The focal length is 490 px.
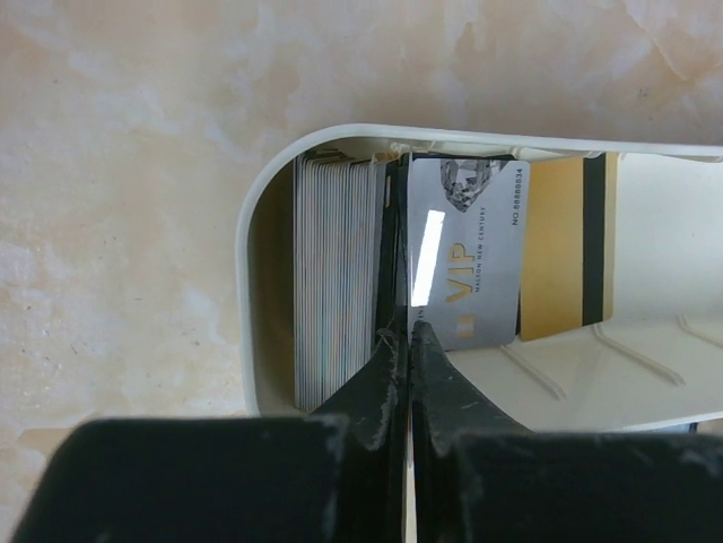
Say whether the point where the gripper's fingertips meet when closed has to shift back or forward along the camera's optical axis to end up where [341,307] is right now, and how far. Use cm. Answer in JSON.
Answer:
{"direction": "forward", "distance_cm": 3.9}

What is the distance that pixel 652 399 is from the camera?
0.616 feet

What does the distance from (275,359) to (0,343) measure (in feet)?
0.344

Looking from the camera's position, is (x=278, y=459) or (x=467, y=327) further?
(x=467, y=327)

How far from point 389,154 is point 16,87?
0.129 meters

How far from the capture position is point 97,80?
0.593 feet

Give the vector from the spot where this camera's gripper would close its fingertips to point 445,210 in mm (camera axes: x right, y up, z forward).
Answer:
(19, 44, 48)

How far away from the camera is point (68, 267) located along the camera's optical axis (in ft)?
0.640

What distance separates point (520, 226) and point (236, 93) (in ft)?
0.418

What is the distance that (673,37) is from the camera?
8.30 inches

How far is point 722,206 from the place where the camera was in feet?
0.778

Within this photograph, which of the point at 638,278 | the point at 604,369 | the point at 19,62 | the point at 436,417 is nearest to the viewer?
the point at 436,417

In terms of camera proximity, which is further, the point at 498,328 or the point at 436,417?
the point at 498,328

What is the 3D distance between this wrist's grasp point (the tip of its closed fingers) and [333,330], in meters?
0.048

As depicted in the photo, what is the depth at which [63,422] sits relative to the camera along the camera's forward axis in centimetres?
21.1

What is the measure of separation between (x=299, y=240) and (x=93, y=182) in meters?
0.080

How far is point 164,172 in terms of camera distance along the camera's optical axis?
0.629 ft

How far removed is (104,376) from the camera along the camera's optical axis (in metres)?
0.208

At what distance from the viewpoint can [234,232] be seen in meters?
0.201

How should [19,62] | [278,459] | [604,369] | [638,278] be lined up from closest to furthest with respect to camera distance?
[278,459]
[19,62]
[604,369]
[638,278]

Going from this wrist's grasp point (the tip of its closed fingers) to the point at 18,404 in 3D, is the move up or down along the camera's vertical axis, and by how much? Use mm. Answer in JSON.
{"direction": "down", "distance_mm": 33}

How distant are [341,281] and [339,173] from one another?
0.040m

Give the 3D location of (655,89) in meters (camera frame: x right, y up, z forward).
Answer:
(0.139, 0.086, 0.216)

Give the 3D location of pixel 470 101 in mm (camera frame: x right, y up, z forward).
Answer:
(47, 72, 203)

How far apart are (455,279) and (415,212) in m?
0.037

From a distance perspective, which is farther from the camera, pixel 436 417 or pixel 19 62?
pixel 19 62

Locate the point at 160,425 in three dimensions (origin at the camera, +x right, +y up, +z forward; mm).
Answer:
(-14, -11, 35)
